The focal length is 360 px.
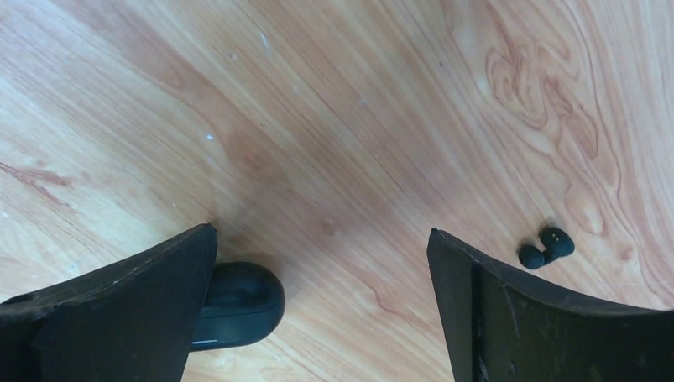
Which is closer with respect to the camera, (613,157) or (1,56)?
(1,56)

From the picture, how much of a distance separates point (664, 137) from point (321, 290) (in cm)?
18.6

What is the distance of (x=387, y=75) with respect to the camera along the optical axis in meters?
0.14

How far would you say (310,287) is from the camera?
17.7cm

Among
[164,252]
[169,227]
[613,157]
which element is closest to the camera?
[164,252]

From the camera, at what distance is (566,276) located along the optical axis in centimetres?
21.1

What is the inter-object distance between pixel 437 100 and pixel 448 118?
1.0 centimetres

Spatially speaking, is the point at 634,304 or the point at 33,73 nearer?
the point at 33,73

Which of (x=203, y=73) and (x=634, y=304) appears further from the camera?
(x=634, y=304)

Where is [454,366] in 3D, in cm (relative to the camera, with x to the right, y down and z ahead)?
(3.8, 5.7, 11.6)

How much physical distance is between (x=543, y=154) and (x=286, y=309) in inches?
5.67

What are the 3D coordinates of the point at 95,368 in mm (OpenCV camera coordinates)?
(-51, 38, 75)

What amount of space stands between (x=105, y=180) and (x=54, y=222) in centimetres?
2.7

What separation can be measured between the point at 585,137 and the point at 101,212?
21.4 centimetres

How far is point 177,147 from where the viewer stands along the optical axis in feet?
0.44

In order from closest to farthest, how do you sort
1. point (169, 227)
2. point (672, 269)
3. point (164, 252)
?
point (164, 252) → point (169, 227) → point (672, 269)

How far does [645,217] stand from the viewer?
0.20m

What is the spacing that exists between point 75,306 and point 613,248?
253 millimetres

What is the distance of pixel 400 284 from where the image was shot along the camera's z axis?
18.7 cm

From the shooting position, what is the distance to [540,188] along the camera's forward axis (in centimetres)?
17.7

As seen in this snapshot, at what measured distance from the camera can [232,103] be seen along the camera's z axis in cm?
13.1

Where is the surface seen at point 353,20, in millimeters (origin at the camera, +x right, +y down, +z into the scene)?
(6, -60, 126)

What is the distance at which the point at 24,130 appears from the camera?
12.1cm
